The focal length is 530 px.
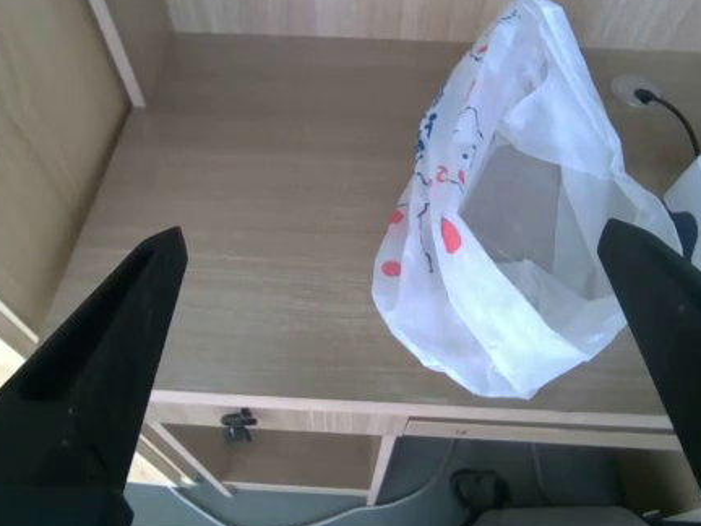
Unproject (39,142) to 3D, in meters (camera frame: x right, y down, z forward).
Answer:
(-0.267, -0.103, 0.459)

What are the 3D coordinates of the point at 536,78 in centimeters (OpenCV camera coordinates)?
(18.2, -18.1, 54.1)

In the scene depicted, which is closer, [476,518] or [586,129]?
[586,129]

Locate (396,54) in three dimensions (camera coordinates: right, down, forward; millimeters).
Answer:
(55, -253, 665)

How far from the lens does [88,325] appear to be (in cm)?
9.1

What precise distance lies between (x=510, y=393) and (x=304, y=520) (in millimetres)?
739

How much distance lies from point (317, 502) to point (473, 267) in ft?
2.61

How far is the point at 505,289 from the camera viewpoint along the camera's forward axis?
1.206 feet

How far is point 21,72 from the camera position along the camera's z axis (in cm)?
42.9

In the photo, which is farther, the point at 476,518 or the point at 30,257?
the point at 476,518

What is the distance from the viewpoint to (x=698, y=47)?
26.61 inches

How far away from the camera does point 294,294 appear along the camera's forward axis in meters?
0.47

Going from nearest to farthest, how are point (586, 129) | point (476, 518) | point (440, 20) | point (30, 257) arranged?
point (30, 257) → point (586, 129) → point (440, 20) → point (476, 518)

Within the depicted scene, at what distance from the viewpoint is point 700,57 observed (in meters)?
0.68

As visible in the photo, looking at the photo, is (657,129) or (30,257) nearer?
(30,257)

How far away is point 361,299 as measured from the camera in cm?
47.0

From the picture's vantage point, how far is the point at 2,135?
0.41 meters

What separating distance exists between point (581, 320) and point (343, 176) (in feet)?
0.86

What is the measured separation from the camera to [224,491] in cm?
96.4

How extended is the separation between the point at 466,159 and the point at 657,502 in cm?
84.6

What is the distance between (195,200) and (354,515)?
736 millimetres

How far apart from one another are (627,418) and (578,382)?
0.141ft

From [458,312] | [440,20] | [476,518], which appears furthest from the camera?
[476,518]
